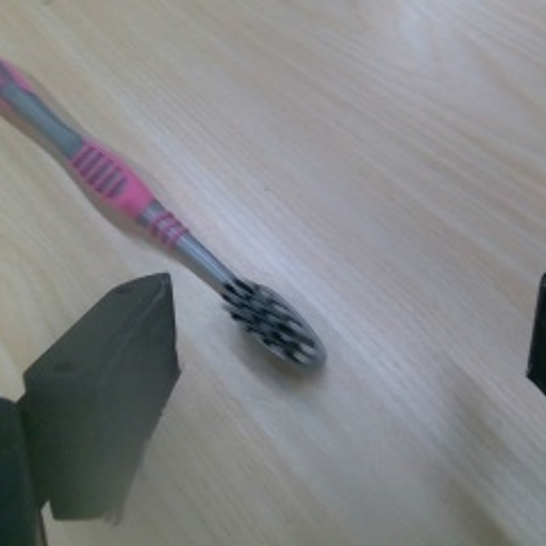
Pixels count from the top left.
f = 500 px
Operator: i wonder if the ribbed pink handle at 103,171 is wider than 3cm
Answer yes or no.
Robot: No
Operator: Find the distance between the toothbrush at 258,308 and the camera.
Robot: 13.4cm, roughly.
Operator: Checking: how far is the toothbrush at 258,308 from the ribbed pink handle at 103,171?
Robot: It's about 7.0cm.
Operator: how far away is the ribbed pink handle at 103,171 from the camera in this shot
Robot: I'd say 15.6cm.
